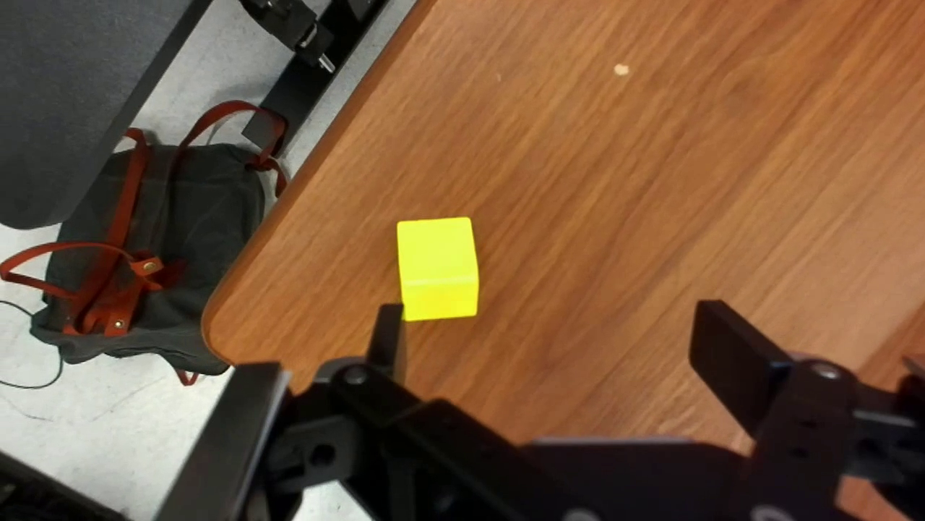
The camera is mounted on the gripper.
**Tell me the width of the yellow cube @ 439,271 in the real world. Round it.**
3cm.

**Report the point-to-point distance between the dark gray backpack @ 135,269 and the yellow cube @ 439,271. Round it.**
61cm.

